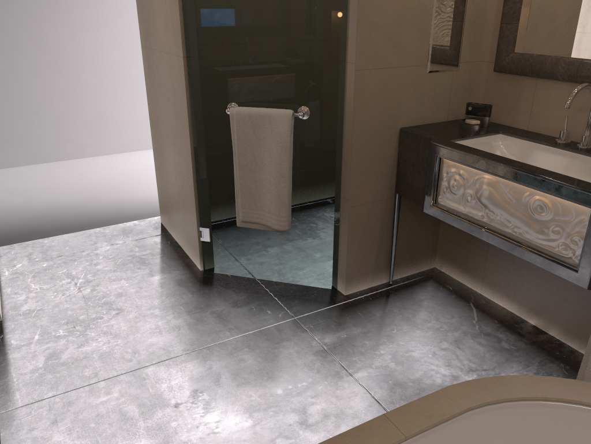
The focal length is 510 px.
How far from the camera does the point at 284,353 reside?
7.34 feet

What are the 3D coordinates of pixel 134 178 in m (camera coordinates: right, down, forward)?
(-1.40, -0.38, 4.46)

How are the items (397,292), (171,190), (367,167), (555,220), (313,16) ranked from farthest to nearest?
(313,16) → (171,190) → (397,292) → (367,167) → (555,220)

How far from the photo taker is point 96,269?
2933 mm

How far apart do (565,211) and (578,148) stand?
50 cm

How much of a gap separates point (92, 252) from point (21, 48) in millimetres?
2438

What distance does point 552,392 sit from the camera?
4.11ft

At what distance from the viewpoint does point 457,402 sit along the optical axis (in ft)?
4.01

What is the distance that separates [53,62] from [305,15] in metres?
2.50

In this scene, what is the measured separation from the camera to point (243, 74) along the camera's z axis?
18.1 ft

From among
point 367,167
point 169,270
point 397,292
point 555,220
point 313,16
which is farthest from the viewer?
point 313,16

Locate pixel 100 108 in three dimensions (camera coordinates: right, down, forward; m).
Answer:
(-1.88, -1.10, 4.95)

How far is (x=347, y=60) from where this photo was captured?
2259mm

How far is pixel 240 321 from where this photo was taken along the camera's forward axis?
246 cm

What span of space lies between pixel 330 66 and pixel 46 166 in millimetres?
2971

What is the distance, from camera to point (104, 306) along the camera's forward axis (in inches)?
102

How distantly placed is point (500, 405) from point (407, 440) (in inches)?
10.6

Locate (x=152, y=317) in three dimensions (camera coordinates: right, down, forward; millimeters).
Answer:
(-695, 464, 2488)

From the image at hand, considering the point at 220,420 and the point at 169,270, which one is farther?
the point at 169,270

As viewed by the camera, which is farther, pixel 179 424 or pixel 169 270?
pixel 169 270

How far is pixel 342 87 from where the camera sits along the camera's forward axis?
15.5ft

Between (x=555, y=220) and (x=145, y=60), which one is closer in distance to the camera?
(x=555, y=220)

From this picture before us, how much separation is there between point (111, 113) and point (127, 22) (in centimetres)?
86
